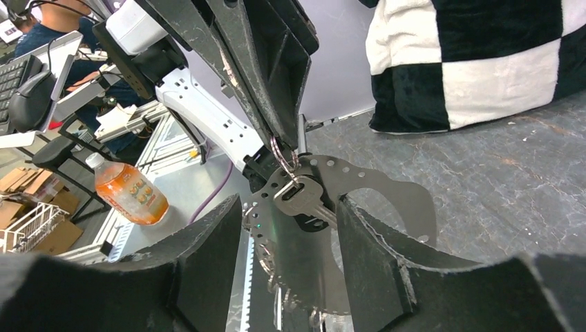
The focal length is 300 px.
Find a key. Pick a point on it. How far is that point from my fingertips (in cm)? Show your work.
Where the fingertips would meet: pixel (288, 200), depth: about 15.0 cm
Key: pixel (298, 198), depth: about 15.6 cm
Ahead = object depth - fingertip depth = 15.6 - 15.0 = 0.6 cm
Right of the fingertips: about 0.5 cm
Down from the fingertips: about 0.0 cm
Total distance = sqrt(ahead^2 + right^2 + down^2) = sqrt(0.6^2 + 0.5^2 + 0.0^2) = 0.8 cm
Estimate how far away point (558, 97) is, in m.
0.50
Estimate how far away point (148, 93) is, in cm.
48.5
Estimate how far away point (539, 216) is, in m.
0.40
